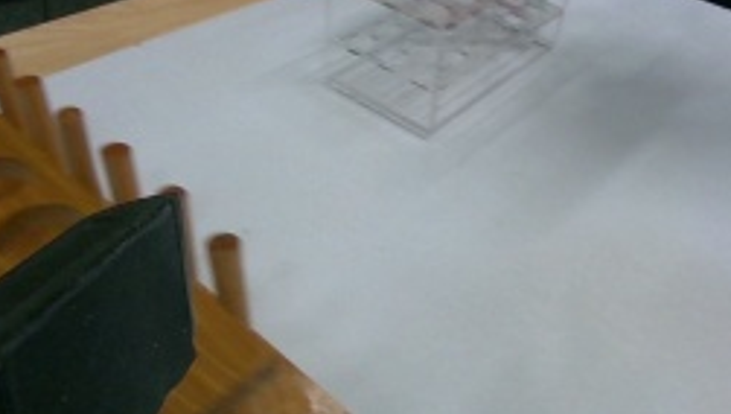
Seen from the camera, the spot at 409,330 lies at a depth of 26.4 cm.
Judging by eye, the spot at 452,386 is 24.6 cm from the camera.
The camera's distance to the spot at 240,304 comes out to 21.3 cm.
